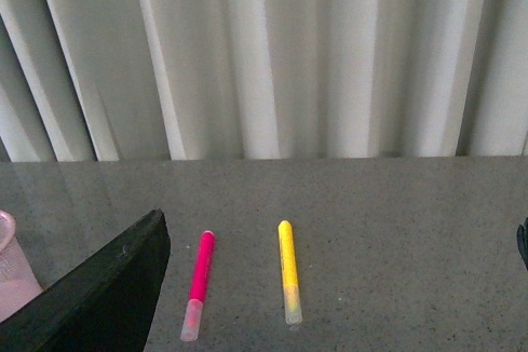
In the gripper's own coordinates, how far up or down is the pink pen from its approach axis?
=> 0.286 meters down in the wrist view.
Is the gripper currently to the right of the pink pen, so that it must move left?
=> Yes.
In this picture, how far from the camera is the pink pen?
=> Roughly 0.441 meters.
